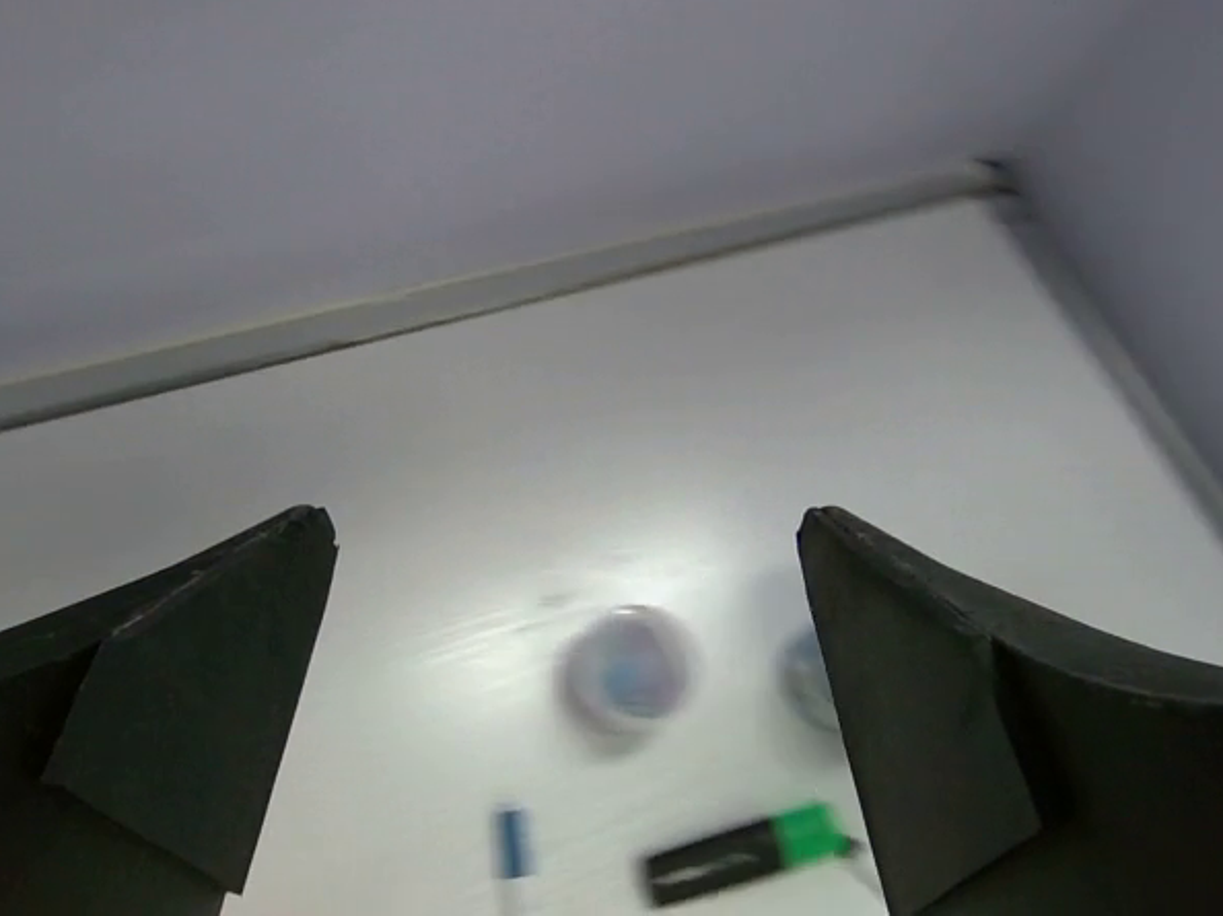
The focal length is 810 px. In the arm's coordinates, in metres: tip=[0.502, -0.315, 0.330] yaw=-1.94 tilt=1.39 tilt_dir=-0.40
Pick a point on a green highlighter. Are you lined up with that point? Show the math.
Green highlighter: at (795, 838)
Going straight down, the gripper lands at: (477, 745)
Error right in the picture ~ 0.163 m
Error up in the picture ~ -0.043 m
Picture right, in the arm's axes = (cos(yaw), sin(yaw)) = (cos(-1.94), sin(-1.94)) = (-0.361, -0.933)
Picture up, in the arm's axes = (-sin(yaw), cos(yaw)) = (0.933, -0.361)
Move = error right * picture right + error up * picture up = 0.163 * (-0.361, -0.933) + (-0.043) * (0.933, -0.361) = (-0.099, -0.137) m
Goal = tip + move = (0.502, -0.315) + (-0.099, -0.137) = (0.403, -0.452) m
Distance to move = sqrt((-0.099)**2 + (-0.137)**2) = 0.169 m
Lined up (within 0.02 m)? 0.169 >= 0.02, so no
